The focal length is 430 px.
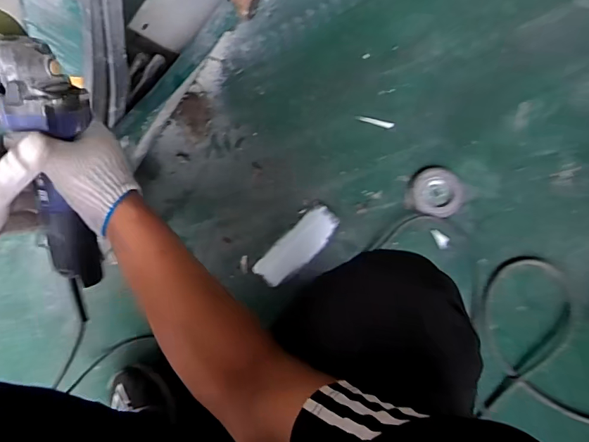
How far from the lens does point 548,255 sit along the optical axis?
2.797 ft

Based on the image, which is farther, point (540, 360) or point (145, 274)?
point (540, 360)

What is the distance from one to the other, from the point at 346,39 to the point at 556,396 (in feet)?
2.510

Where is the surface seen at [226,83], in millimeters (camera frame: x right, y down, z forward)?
(-137, -274, 849)

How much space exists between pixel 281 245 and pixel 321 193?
127mm

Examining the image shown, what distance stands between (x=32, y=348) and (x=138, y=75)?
53.1 centimetres

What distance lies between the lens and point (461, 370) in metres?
0.414

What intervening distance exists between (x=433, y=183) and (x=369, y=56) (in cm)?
28.6

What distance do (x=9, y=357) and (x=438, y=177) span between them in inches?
33.79

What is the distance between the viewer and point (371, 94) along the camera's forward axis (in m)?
0.878

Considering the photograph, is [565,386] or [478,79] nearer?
[565,386]

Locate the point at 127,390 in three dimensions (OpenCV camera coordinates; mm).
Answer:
(-286, 290, 714)

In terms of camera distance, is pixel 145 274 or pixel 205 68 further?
pixel 205 68

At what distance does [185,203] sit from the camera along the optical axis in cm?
81.0

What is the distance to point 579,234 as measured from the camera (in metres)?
0.832

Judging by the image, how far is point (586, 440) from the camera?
0.777m

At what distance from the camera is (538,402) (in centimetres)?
79.6

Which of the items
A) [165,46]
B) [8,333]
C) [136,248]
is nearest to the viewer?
[136,248]

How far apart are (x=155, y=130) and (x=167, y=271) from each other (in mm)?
468

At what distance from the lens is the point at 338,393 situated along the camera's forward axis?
0.353m

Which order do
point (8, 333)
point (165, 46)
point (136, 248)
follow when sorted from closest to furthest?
point (136, 248), point (8, 333), point (165, 46)

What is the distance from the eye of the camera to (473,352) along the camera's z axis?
1.379 ft

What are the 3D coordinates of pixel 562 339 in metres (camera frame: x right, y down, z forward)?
(0.443, 0.197, 0.750)
